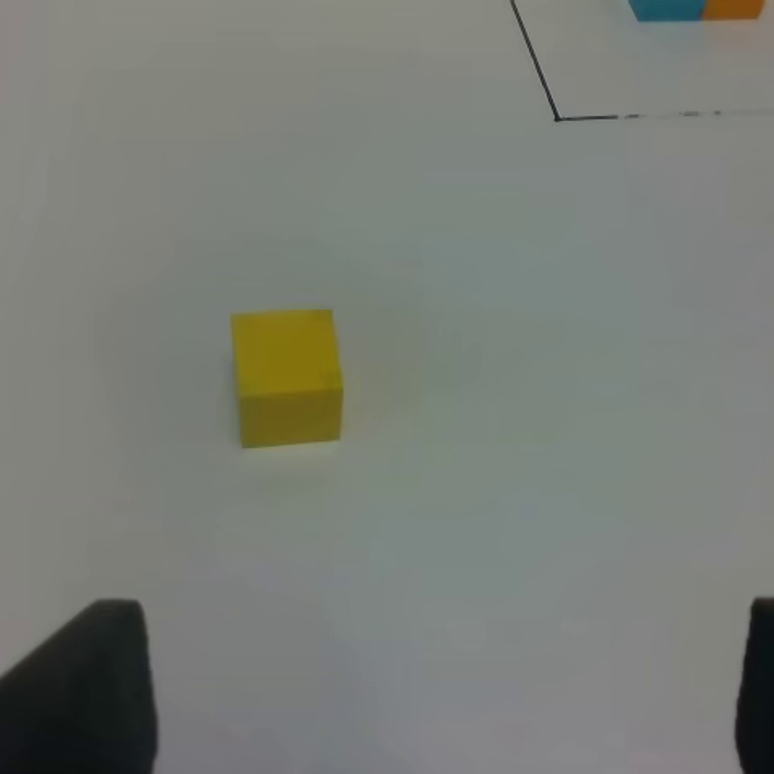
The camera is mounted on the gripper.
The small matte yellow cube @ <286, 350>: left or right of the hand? left
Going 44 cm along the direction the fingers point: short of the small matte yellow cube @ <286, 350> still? No.
